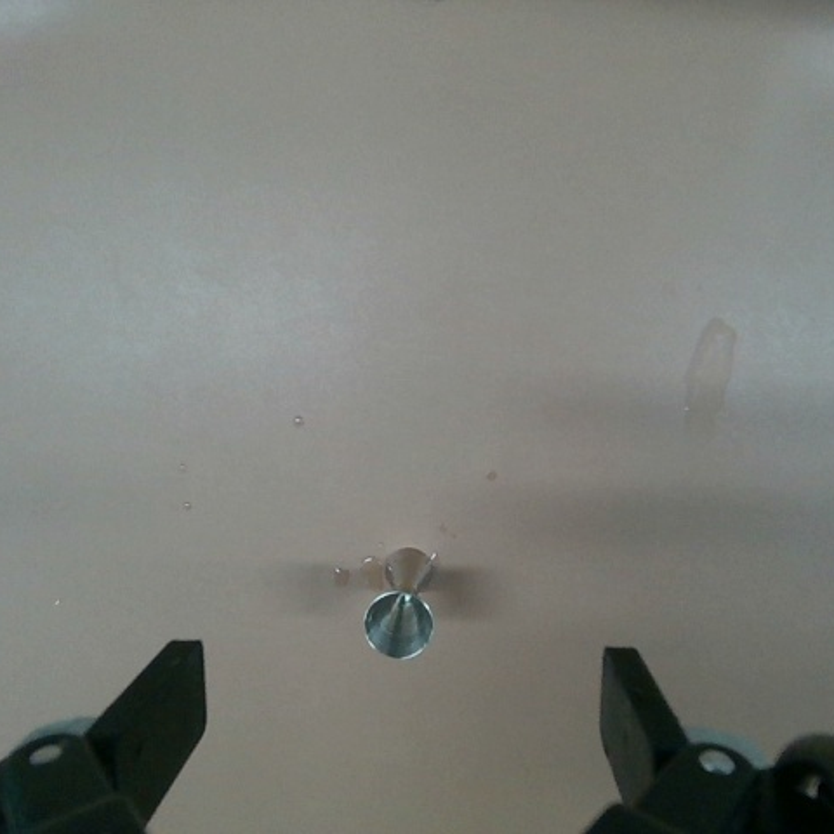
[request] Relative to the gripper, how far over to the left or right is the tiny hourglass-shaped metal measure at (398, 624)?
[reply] 0.9 inches left.
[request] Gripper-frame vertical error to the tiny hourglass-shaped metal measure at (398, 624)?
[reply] 4.1 inches down.
